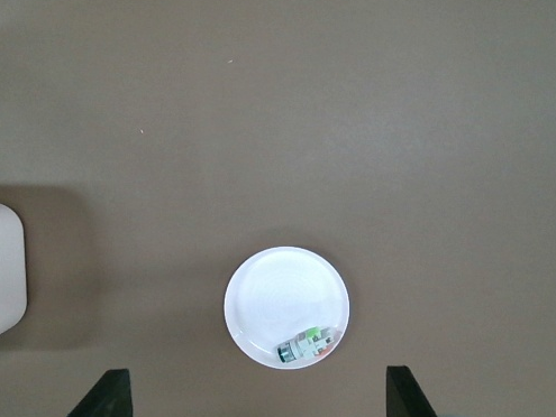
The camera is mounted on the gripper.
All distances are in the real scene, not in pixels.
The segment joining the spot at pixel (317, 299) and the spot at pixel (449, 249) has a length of 0.209 m.
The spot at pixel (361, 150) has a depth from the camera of 0.635 m.
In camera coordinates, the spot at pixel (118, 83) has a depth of 0.655 m.
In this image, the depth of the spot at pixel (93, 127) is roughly 0.661 m.
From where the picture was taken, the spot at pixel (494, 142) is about 0.621 m away.
